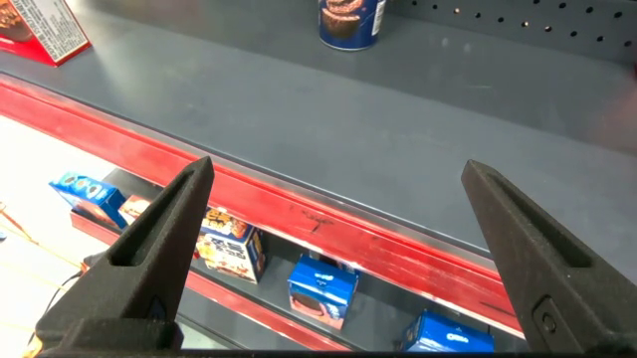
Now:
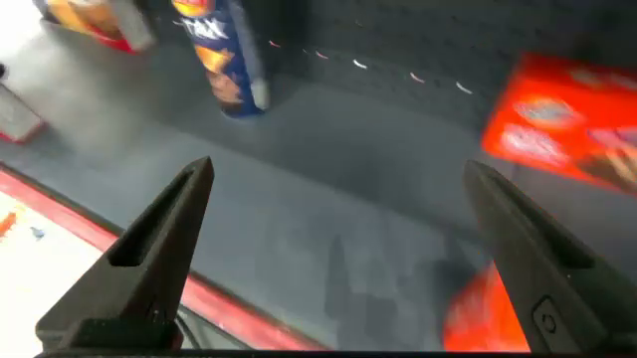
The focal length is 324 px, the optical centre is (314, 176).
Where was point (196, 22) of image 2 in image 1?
out of view
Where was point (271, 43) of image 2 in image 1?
out of view
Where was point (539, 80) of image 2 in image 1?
out of view
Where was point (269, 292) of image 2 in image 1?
[439, 208]
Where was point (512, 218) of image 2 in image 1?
on the gripper
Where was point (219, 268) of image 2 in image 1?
[371, 186]
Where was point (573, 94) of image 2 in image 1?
out of view
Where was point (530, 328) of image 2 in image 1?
on the gripper
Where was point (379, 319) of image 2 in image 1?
[570, 228]
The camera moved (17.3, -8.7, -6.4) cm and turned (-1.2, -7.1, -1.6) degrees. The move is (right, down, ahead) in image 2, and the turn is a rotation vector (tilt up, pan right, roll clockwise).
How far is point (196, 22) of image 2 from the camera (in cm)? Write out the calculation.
Match in image 1: out of view, so can't triangulate
Depth: about 31.3 cm
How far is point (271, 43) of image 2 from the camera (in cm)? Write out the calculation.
Match in image 1: out of view, so can't triangulate
Depth: about 44.5 cm
